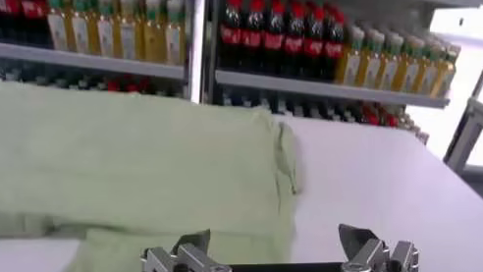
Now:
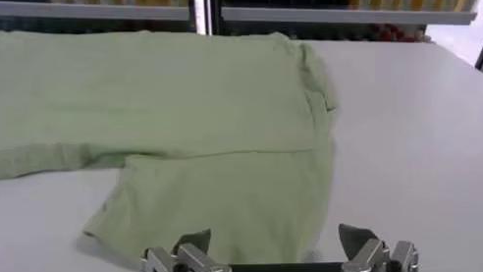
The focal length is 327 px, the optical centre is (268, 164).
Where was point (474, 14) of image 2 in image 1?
[448, 100]
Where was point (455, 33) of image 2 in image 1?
[430, 115]
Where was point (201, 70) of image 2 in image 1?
[181, 139]
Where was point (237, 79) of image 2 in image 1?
[214, 152]
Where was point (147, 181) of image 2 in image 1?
[105, 257]
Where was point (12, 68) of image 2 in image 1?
out of view
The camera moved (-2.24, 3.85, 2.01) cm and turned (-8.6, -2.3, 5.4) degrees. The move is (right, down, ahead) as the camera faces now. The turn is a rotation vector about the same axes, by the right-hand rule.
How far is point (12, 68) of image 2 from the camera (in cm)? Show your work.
Same point in image 1: out of view, so can't triangulate
Estimated depth ≈ 46.9 cm
